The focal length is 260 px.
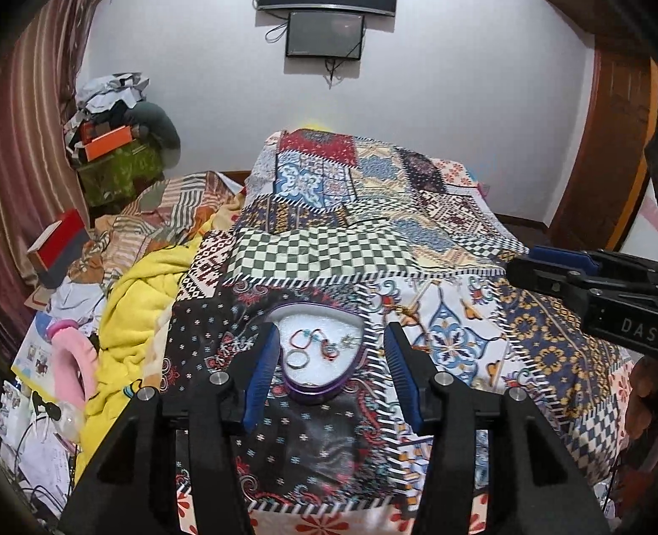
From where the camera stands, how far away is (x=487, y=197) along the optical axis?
1668 millimetres

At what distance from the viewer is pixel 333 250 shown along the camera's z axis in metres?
0.367

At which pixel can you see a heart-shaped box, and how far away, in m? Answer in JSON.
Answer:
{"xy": [319, 388], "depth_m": 0.196}

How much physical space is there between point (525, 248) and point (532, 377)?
449 mm

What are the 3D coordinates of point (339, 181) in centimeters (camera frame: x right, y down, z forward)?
(2.8, -23.2, 67.7)

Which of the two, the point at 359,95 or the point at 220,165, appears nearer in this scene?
the point at 359,95

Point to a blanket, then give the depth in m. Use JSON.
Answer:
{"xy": [134, 296], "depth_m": 0.331}

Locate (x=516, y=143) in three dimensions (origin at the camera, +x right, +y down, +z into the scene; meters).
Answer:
(1.347, -0.891, 1.342)

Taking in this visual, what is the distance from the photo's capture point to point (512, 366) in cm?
24.5

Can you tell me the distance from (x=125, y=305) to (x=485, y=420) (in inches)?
18.00

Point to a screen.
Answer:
(325, 34)

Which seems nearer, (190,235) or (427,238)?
(427,238)

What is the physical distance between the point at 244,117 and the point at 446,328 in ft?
4.999

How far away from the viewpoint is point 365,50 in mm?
1036

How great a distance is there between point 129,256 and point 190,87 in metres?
1.203

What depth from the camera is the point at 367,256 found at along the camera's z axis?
350 mm

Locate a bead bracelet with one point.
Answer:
(308, 337)

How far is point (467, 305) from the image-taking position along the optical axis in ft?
1.014

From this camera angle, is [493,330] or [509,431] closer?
[509,431]

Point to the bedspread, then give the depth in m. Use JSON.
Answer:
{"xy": [373, 254], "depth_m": 0.352}

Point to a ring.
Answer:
[298,360]

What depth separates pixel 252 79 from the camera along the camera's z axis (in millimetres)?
1132

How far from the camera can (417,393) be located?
72mm
